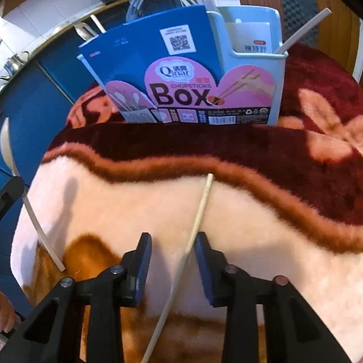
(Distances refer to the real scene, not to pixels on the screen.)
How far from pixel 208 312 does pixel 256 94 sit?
0.17 metres

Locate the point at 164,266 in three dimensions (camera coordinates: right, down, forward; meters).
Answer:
(-0.012, 0.063, 0.116)

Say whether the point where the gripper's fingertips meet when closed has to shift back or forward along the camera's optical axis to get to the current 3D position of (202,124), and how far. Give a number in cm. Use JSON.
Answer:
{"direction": "forward", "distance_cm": 4.1}

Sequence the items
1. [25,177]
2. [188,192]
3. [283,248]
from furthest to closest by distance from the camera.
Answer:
[25,177] > [188,192] > [283,248]

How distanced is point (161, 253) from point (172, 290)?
0.03 metres

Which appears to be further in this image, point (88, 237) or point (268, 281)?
point (88, 237)

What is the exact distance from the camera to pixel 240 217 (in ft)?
0.39

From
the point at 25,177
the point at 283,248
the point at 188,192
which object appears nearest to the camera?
the point at 283,248

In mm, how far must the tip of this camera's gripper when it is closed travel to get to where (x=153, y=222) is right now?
22

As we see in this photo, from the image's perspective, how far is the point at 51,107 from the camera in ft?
1.53

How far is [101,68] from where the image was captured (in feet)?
0.41

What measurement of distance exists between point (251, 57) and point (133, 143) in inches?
5.65

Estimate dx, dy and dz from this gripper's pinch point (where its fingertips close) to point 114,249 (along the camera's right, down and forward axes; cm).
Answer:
(-5.2, 1.3, 0.7)

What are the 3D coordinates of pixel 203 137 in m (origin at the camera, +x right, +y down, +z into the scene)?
(0.022, -0.042, 0.159)

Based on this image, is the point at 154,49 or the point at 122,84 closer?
the point at 154,49

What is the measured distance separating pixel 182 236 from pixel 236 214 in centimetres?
4.3

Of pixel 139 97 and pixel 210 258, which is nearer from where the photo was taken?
pixel 210 258

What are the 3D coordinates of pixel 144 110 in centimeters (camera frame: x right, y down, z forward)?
(-3.8, -7.7, 17.1)

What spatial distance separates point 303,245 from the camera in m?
0.10

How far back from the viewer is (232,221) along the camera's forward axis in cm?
11.8

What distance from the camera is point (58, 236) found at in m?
0.16

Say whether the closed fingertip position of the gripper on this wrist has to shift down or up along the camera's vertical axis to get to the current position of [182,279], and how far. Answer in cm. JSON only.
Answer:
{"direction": "down", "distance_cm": 2.4}

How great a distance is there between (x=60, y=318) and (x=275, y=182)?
15.7 cm

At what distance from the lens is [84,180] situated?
0.591 ft

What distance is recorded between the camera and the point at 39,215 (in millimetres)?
183

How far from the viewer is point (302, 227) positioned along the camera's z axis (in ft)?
0.33

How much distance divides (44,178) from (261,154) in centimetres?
30.5
